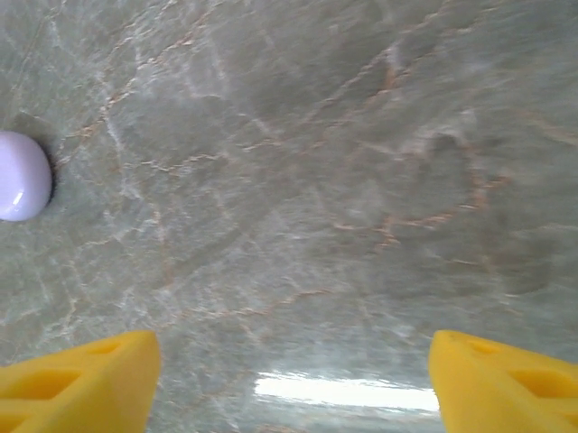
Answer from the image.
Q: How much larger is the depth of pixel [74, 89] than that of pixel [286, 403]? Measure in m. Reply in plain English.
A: About 0.032 m.
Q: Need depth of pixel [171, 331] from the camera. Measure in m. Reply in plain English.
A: Around 0.175 m.
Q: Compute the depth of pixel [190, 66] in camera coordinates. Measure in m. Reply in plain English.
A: Looks like 0.151 m.
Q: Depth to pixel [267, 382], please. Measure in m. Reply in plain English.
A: Estimated at 0.154 m.
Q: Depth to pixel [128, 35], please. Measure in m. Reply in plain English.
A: Looks like 0.163 m.
